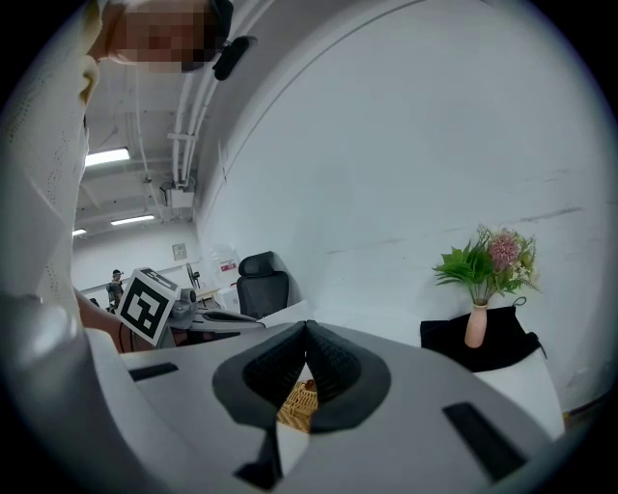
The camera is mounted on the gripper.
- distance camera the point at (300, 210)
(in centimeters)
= 73.8
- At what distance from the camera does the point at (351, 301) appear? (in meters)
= 0.623
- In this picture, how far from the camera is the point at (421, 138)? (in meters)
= 0.324
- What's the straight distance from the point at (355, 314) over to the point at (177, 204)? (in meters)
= 3.820
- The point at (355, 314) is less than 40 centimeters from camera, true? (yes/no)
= no
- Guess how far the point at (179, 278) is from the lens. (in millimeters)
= 3536
